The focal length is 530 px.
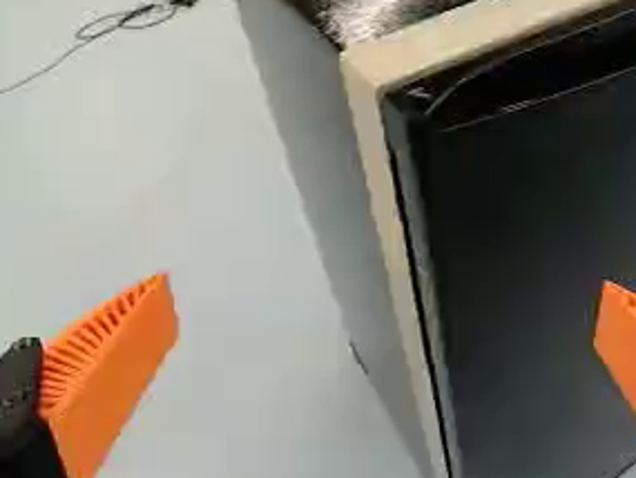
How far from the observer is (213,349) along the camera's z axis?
1155 millimetres

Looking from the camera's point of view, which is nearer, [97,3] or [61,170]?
[61,170]

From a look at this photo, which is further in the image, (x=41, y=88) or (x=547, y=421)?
(x=41, y=88)

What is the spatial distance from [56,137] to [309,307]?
1.270 meters

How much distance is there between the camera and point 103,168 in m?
1.735

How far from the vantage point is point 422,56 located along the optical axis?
28.1 centimetres

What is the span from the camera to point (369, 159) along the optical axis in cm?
34.3

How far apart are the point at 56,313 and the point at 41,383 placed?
51.81 inches

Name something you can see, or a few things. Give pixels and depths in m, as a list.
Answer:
- fridge [617,175]: 0.333 m

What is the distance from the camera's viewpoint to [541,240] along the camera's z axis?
1.140 feet

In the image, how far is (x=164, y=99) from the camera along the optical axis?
1966 mm

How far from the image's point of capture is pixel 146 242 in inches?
56.81

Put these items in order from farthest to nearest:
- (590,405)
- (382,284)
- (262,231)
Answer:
1. (262,231)
2. (590,405)
3. (382,284)

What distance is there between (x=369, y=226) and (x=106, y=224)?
126.4 centimetres

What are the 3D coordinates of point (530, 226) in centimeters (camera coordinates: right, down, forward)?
(14.0, -0.7, 33.4)

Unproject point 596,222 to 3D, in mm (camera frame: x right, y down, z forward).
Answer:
(201, -11, 359)

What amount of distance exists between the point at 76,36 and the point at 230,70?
40.98 inches

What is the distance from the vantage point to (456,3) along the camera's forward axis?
0.320 m
